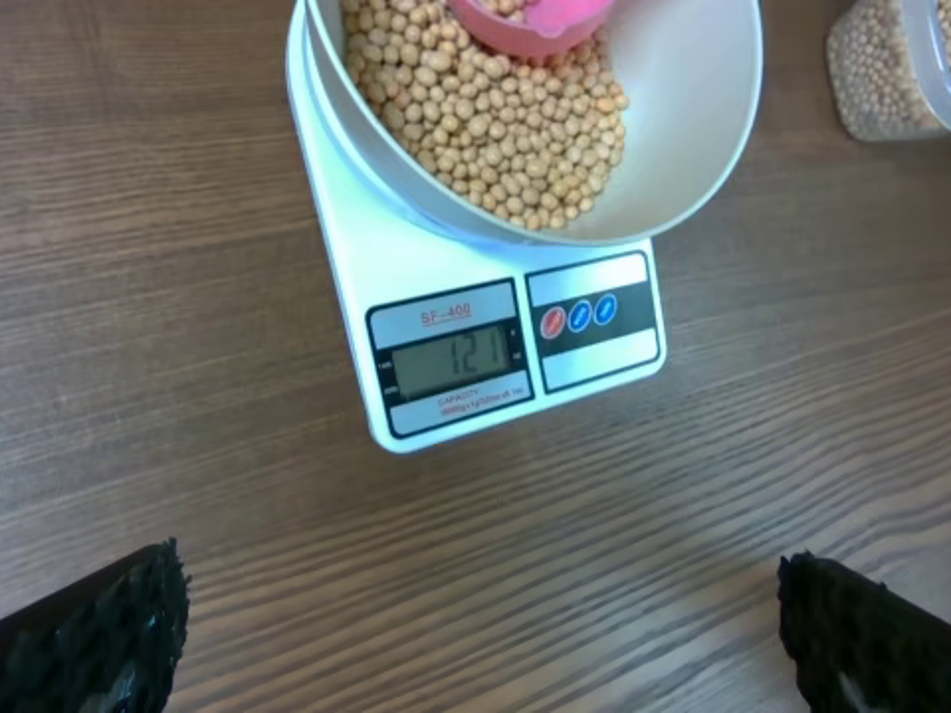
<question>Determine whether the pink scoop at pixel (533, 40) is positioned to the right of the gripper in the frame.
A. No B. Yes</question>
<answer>B</answer>
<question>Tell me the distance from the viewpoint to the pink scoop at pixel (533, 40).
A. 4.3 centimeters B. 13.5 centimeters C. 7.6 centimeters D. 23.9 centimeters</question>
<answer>D</answer>
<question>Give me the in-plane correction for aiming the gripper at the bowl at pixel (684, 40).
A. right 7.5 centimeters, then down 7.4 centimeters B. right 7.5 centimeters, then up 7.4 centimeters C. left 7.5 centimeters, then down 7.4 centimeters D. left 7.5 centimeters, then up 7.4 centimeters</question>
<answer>B</answer>
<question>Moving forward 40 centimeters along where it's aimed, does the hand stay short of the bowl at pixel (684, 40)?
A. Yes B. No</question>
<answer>B</answer>
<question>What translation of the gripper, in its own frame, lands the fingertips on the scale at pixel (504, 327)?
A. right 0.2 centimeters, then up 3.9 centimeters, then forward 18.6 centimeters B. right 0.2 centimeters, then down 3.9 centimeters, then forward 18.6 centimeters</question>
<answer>B</answer>
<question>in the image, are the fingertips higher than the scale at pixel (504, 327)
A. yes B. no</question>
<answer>B</answer>
